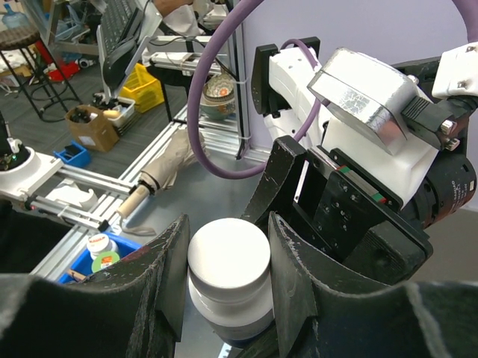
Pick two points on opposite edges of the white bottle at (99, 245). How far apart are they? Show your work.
Actual span ≈ 4.9 cm
Edge pixels: (88, 249), (114, 241)
Apparent span = √((114 - 88)² + (249 - 241)²) = 27 px
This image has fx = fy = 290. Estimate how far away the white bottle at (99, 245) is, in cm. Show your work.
Depth = focal length × actual span / apparent span = 290 × 4.9 / 27 = 52.6 cm
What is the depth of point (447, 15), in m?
0.481
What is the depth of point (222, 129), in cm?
95.2
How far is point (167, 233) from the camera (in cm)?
11.9
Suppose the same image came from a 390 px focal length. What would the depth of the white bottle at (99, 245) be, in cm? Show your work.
Depth = focal length × actual span / apparent span = 390 × 4.9 / 27 = 70.8 cm
